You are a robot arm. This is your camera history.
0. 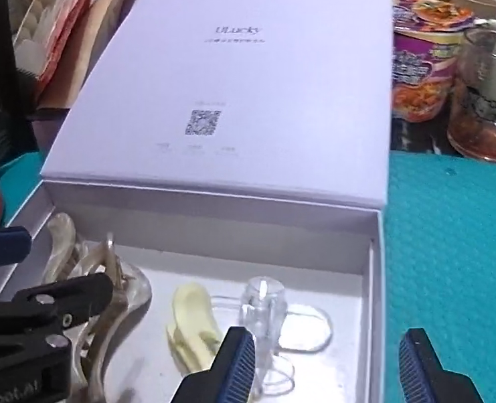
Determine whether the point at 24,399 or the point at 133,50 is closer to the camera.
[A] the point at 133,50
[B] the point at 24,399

B

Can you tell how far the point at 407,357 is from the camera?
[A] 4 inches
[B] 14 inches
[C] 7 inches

A

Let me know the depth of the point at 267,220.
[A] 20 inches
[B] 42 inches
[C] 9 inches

C

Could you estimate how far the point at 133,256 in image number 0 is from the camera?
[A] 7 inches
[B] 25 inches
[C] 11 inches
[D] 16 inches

C

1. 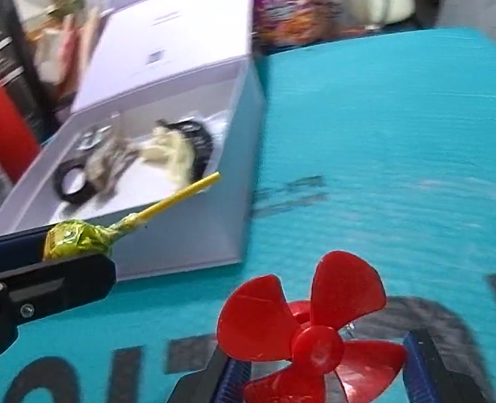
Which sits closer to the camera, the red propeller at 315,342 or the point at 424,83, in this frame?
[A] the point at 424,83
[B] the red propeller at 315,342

B

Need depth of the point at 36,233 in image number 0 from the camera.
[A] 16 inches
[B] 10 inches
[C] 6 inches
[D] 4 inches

B

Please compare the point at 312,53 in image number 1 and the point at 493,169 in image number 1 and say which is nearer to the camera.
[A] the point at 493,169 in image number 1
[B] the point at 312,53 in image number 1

A

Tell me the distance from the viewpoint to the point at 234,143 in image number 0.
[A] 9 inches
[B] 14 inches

A

